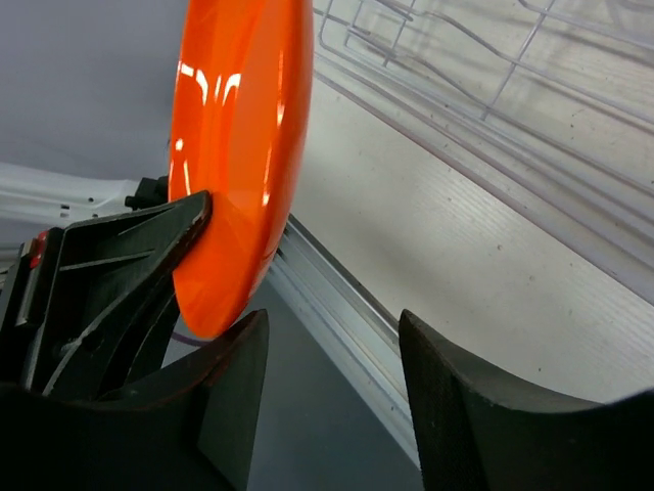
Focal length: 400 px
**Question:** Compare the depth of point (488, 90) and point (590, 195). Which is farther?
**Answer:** Point (488, 90), I'd say.

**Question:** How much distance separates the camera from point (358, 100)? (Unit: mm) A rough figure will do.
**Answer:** Looks like 392 mm.

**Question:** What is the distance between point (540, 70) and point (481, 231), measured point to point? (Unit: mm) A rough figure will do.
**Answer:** It's about 119 mm.

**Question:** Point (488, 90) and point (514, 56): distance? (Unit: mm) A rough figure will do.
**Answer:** Close to 27 mm.

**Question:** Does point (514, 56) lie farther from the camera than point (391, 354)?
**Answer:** No

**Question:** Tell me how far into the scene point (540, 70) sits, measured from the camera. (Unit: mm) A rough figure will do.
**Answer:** It's roughly 271 mm from the lens.

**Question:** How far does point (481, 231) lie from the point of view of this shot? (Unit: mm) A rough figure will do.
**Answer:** I'd say 313 mm.

